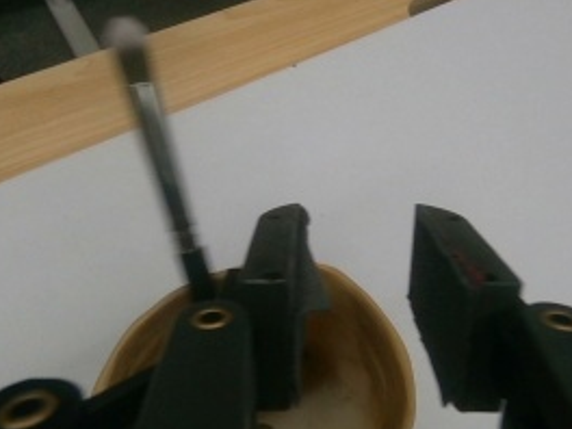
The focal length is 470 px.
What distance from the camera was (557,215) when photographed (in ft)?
0.76

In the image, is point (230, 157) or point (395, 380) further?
point (230, 157)

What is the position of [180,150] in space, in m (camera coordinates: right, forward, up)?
(-0.055, 0.254, 0.034)

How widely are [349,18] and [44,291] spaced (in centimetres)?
27.7

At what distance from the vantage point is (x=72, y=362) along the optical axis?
0.19 meters

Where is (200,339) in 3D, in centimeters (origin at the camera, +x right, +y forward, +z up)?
(-1.2, 6.8, -1.8)

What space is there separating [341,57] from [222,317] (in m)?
0.26

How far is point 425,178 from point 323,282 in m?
0.14

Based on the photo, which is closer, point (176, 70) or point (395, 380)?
point (395, 380)

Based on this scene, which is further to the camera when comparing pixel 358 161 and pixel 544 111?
pixel 544 111

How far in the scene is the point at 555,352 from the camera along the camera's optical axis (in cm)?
6.1

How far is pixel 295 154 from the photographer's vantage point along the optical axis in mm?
253

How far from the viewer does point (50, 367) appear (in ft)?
0.63

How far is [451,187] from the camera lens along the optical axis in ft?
0.79

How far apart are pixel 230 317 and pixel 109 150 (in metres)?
0.20

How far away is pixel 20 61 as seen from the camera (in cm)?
136.2

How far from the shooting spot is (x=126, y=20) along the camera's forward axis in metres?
1.45

